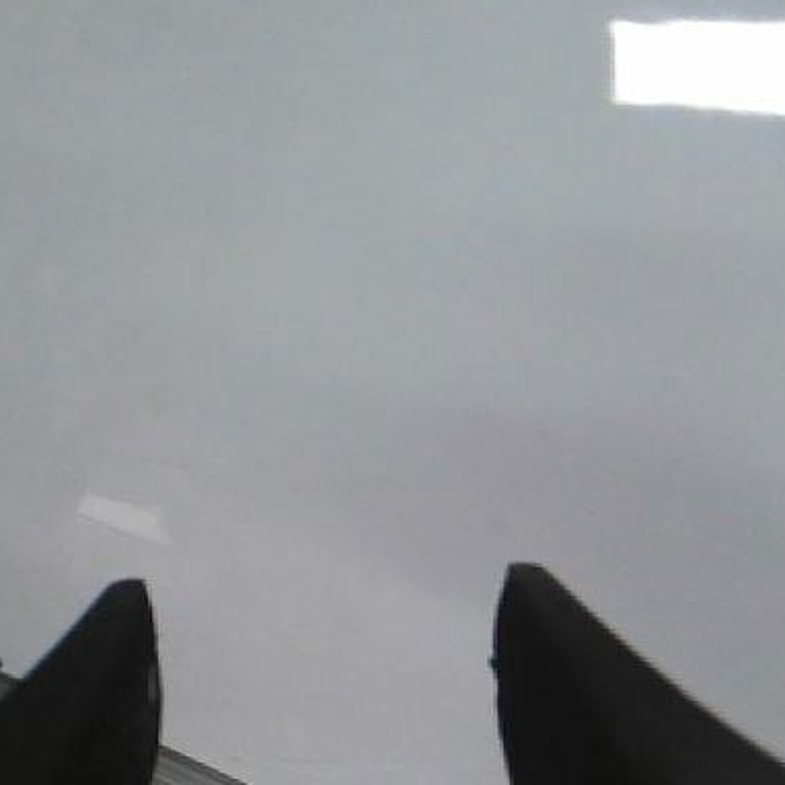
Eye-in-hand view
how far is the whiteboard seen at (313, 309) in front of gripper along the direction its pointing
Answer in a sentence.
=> Projected onto the approach axis, the distance from the fingertips to the whiteboard comes to 0.224m.
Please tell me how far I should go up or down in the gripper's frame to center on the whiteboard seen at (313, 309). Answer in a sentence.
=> The gripper's vertical error to the whiteboard seen at (313, 309), expressed in its own frame, is 0.028m down.
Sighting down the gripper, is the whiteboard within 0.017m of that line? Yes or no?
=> no
